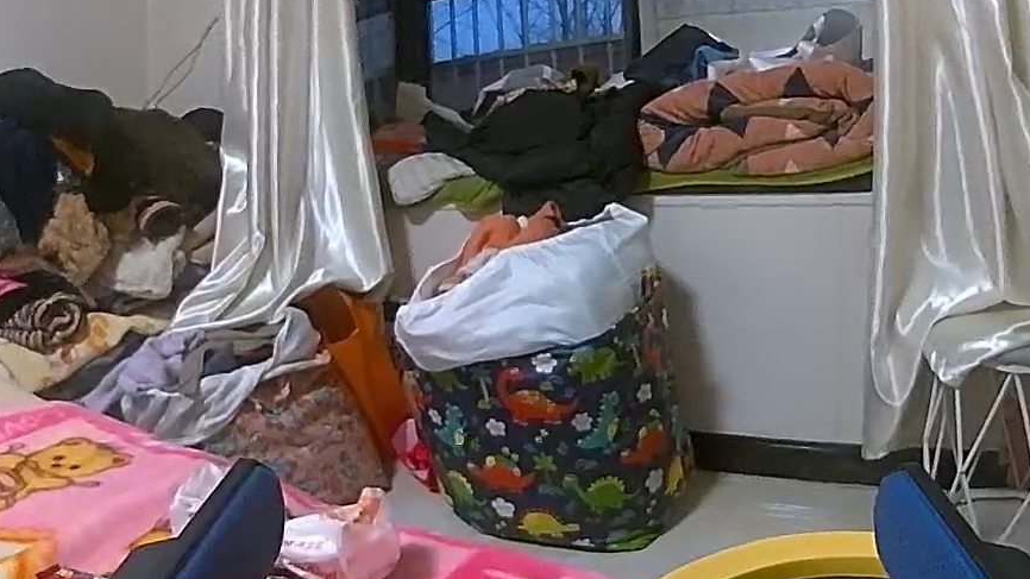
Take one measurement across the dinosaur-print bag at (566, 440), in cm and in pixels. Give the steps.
Physical size ≈ 50.4 cm
Endpoints: (443, 490), (675, 397)
Size in the image = √((675 − 443)² + (490 − 397)²) = 250 px
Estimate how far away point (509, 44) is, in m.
2.568
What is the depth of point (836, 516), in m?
1.367
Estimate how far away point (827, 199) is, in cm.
140.9
